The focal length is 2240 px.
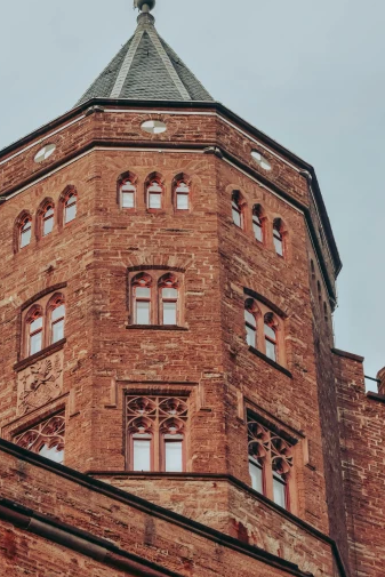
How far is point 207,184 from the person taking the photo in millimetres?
39619

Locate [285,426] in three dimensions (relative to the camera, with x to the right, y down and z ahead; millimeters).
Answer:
(1523, 2275, 36917)

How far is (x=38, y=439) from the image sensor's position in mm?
36114

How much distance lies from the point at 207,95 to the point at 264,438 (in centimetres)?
837

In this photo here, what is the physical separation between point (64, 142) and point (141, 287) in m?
4.16

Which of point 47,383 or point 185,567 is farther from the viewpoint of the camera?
point 47,383

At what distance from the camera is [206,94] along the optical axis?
139 ft

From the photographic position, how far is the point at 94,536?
28.7 metres

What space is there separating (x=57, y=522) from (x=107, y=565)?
2.82 feet

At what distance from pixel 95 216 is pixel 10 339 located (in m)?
2.66

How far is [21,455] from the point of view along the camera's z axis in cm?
2940

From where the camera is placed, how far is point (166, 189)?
129 ft

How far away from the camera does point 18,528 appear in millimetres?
28153

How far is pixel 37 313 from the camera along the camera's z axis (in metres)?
38.2

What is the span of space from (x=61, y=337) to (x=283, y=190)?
6.09 metres

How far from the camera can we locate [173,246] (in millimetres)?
38370

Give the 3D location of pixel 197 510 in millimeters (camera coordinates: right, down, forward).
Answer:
(70, 3388, 34281)

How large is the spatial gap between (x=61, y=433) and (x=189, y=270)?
3944 millimetres

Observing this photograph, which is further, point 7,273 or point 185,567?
point 7,273

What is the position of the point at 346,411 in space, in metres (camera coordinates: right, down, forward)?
(2.77, 2.22, 40.31)
